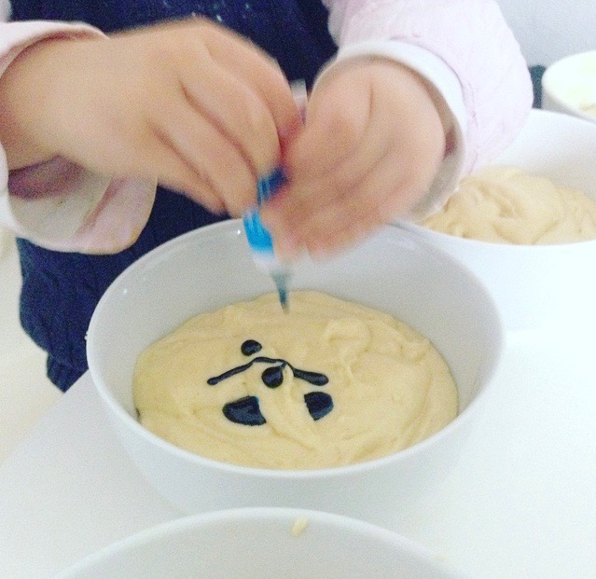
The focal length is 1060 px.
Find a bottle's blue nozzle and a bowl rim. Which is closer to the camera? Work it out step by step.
Bottle's blue nozzle: at (264, 237), depth ≈ 38.3 cm
Bowl rim: at (313, 471), depth ≈ 34.6 cm
Comparison: 34.6 < 38.3
Answer: bowl rim
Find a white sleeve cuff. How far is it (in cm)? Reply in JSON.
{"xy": [442, 100], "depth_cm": 41.2}
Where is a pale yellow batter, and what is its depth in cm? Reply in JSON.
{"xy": [312, 341], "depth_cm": 44.7}
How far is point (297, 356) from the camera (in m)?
0.438
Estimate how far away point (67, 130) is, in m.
0.366
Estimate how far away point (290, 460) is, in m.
0.393
